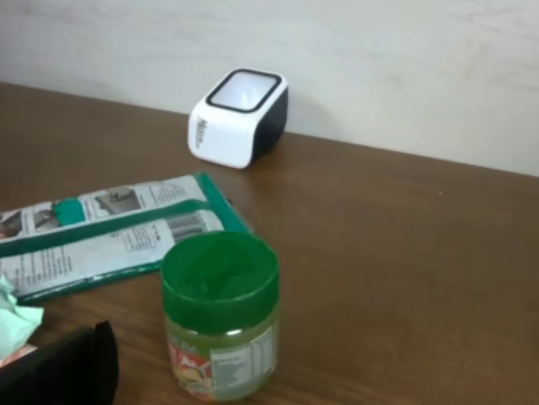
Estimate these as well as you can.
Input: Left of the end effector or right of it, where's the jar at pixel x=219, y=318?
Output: Left.
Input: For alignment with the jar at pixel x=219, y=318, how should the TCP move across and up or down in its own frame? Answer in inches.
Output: 2.3in to the left / 3.5in down.
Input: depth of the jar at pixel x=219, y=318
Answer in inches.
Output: 9.3in.
